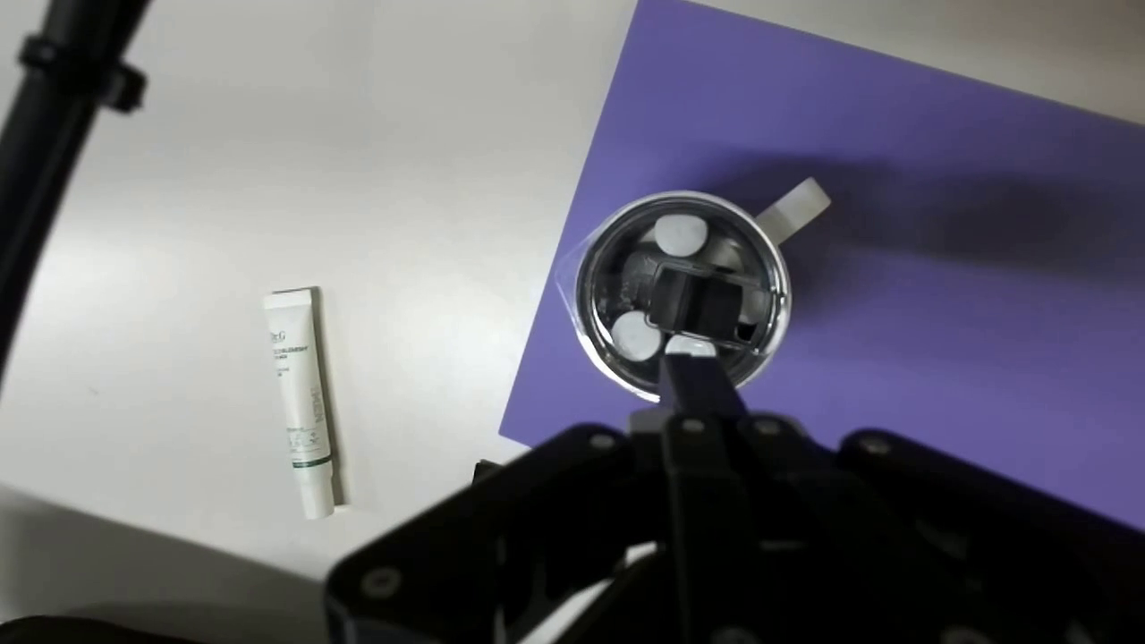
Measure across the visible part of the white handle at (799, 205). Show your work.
Real size ~ 3.0 cm
Edge pixels: (764, 233), (821, 190)
Apparent size = sqrt((821 - 764)**2 + (233 - 190)**2) = 71 px
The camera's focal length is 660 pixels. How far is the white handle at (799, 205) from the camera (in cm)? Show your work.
Depth = focal length * real size / apparent size = 660 * 3.0 / 71 = 27.9 cm
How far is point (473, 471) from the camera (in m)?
0.405
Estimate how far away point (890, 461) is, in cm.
11.5
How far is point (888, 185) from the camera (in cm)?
32.8
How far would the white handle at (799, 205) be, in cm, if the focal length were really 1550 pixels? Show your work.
Depth = focal length * real size / apparent size = 1550 * 3.0 / 71 = 65.5 cm
